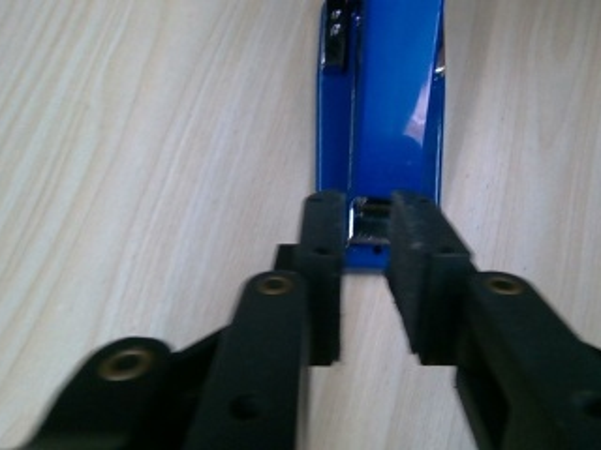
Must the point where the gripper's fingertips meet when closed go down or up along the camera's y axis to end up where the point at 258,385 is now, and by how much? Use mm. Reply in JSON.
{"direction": "down", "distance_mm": 20}

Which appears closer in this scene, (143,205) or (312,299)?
(312,299)

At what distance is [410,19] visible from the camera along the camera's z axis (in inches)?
5.53

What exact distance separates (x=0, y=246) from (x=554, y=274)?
229mm

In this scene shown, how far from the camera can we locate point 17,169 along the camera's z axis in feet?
0.615

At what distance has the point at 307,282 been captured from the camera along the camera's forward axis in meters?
0.079

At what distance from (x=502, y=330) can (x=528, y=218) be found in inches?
4.87

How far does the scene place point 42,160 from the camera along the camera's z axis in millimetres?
188

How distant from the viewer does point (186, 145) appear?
18.5 centimetres

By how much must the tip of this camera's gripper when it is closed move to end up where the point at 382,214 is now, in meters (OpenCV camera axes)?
(0.008, -0.006, 0.028)

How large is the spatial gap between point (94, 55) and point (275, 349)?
193 millimetres

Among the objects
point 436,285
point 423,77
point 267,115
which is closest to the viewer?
point 436,285

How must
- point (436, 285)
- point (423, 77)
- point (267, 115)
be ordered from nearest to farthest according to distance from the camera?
point (436, 285) → point (423, 77) → point (267, 115)

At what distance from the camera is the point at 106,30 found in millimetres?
203

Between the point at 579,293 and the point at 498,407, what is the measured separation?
12.0 centimetres

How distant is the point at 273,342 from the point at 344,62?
0.142 metres

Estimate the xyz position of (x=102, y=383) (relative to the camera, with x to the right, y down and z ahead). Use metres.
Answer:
(-0.028, 0.023, 0.061)

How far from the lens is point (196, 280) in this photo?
170 millimetres

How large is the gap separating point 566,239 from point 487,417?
126 millimetres

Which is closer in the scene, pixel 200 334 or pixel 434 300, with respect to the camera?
pixel 434 300

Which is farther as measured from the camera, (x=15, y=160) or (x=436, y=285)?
(x=15, y=160)

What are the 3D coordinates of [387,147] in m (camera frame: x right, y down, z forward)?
(0.030, -0.027, 0.137)

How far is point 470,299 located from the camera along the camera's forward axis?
7.3cm

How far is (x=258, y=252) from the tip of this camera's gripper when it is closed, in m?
0.071

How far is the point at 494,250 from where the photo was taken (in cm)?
16.3

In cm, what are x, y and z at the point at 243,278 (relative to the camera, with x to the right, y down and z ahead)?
(-2.3, 2.2, 16.8)

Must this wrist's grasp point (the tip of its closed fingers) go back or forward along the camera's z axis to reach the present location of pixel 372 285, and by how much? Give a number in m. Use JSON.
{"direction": "forward", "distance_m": 0.053}
